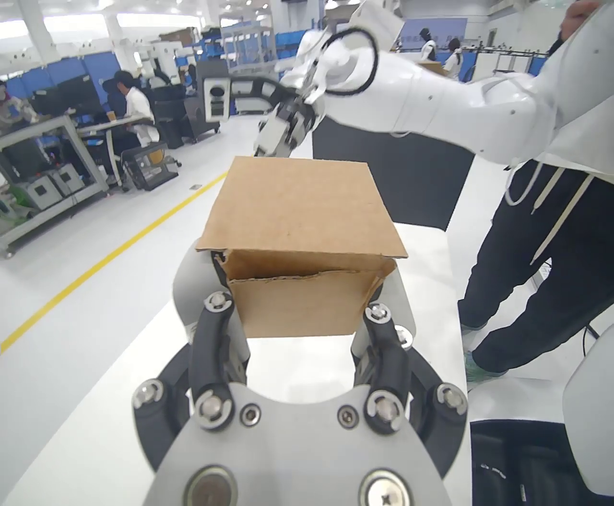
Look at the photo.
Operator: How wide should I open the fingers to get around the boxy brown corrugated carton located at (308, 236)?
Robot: approx. 8.6 centimeters
